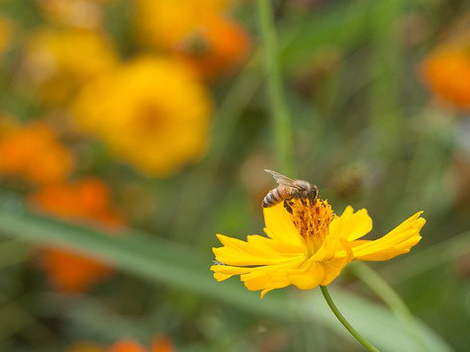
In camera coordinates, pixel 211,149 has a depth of 0.630m.
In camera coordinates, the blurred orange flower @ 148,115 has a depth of 0.623m.
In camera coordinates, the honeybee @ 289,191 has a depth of 0.340m.
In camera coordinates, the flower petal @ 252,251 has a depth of 0.294m.
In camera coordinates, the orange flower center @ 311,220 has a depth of 0.325m.
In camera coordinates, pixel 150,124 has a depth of 0.623m.
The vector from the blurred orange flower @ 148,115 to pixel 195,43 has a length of 0.077m.
